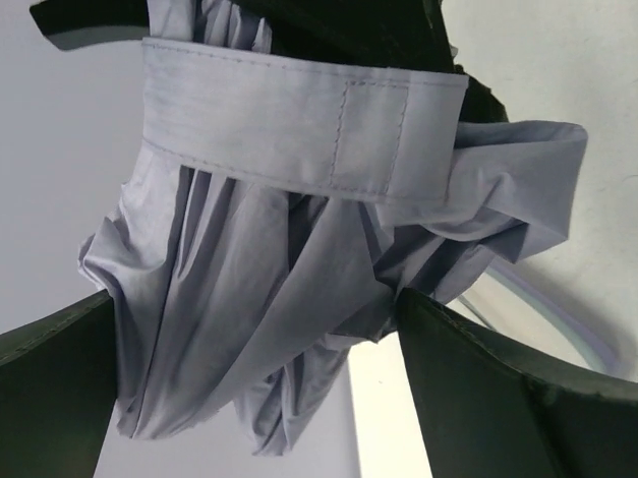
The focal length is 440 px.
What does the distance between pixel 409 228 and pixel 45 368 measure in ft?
0.31

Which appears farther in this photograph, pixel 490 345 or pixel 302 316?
pixel 302 316

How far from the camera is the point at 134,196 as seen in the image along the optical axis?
124mm

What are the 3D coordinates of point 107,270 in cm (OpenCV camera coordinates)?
(-6.1, 0.9, 12.1)

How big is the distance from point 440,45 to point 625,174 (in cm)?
29.7

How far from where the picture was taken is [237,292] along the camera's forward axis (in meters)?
0.12

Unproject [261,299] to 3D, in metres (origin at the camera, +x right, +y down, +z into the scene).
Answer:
(-0.016, 0.016, 0.117)

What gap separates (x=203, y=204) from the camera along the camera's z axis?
0.374ft

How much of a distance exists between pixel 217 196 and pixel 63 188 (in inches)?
19.78

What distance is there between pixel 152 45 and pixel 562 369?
11.6 cm

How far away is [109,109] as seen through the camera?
562 millimetres

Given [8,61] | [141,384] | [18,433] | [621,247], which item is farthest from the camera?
[8,61]

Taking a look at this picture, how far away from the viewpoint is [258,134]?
0.340 feet

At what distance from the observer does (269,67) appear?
0.328ft

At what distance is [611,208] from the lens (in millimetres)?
353

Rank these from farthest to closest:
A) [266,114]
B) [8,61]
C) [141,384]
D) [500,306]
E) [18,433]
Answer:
[8,61] > [500,306] > [141,384] > [266,114] > [18,433]

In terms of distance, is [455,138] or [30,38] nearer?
[455,138]

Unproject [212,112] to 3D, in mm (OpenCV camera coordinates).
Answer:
(-26, -31, 105)

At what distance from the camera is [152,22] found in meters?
0.11

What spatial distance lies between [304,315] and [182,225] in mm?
41

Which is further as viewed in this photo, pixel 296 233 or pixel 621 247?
pixel 621 247

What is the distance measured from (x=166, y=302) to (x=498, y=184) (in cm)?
9.0

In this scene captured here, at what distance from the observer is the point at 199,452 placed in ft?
1.81
